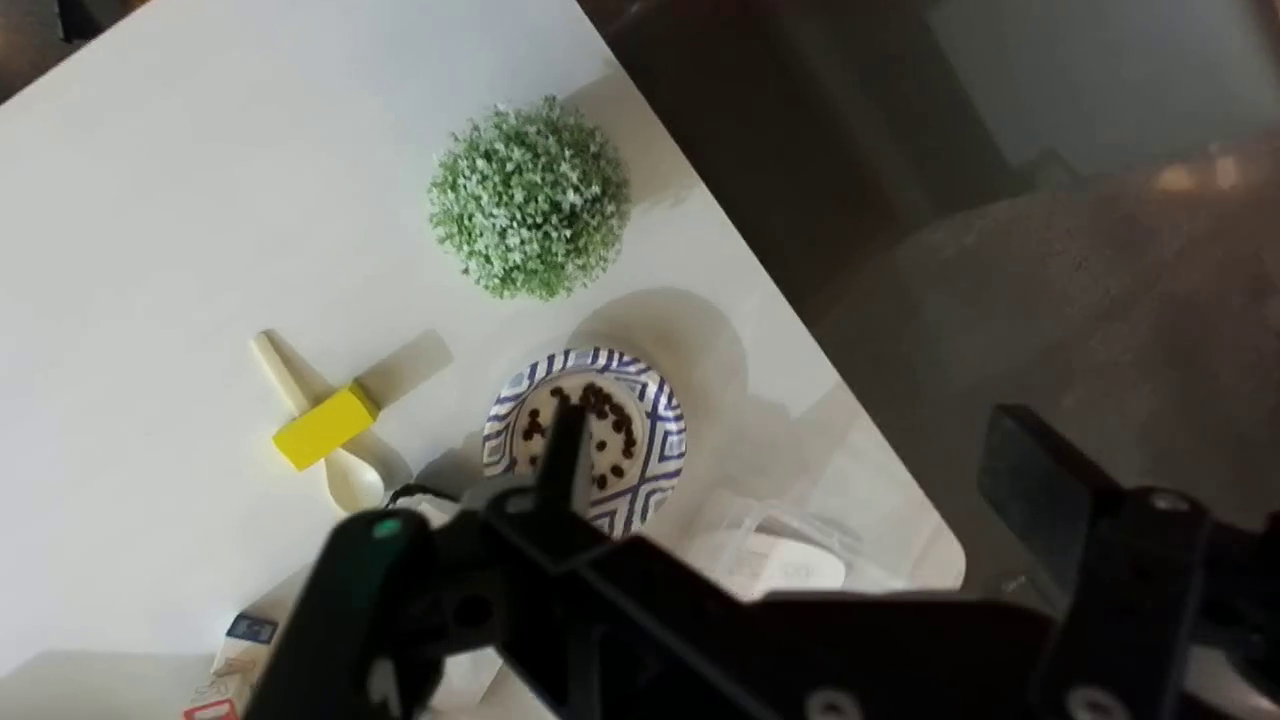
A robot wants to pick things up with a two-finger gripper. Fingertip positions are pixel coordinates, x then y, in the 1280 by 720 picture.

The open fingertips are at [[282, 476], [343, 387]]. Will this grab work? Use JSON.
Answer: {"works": false, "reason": "finger_hits_object"}

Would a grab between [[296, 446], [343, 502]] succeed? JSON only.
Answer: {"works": false, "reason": "finger_hits_object"}

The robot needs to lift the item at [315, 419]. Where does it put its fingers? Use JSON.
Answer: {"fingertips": [[305, 390], [354, 448]]}

